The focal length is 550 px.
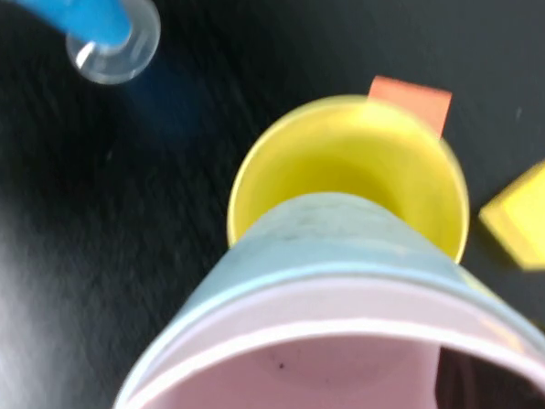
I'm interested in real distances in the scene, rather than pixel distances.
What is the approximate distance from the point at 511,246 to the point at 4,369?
27.0cm

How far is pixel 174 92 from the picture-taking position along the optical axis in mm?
309

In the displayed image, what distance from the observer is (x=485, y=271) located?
0.291 meters

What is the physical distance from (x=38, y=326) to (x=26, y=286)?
0.87 inches

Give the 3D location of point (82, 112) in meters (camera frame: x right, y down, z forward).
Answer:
(-0.106, -0.052, 0.311)

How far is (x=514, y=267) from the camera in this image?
29.0cm

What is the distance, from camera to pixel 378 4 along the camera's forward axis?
1.014ft

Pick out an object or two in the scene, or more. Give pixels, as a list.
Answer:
- yellow cup [348,160]
- light blue cup [335,231]
- pink cup [293,371]

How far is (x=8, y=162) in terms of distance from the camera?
0.311m

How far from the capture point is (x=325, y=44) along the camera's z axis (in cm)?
30.8

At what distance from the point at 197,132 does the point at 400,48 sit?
12.0cm

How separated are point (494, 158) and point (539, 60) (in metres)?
0.060

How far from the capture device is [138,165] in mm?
305

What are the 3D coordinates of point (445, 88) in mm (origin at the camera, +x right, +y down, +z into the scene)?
(94, -63, 303)

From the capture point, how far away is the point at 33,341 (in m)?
0.292
